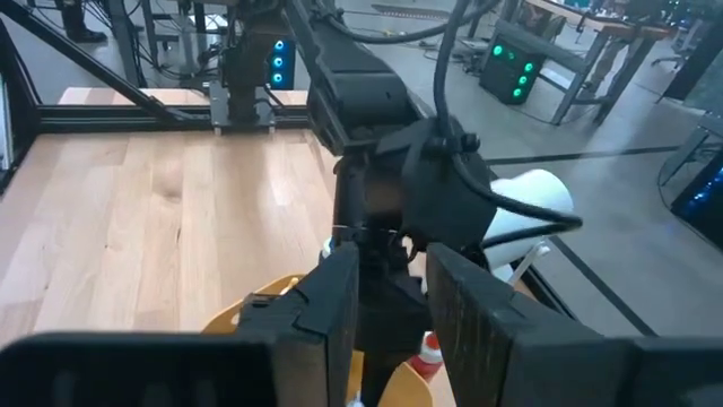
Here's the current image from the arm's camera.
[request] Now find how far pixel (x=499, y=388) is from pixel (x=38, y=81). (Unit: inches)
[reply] about 35.1 inches
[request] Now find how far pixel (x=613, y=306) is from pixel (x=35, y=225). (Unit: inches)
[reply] about 78.9 inches
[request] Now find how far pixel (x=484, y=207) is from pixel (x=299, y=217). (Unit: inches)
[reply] about 15.9 inches
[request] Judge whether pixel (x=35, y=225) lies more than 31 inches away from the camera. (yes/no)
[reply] no
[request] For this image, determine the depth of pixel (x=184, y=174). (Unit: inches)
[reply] about 24.7 inches
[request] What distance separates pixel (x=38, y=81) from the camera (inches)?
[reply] about 26.2 inches
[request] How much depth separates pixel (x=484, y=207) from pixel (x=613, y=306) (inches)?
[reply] about 56.0 inches
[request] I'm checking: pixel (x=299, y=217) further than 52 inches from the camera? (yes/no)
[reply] no
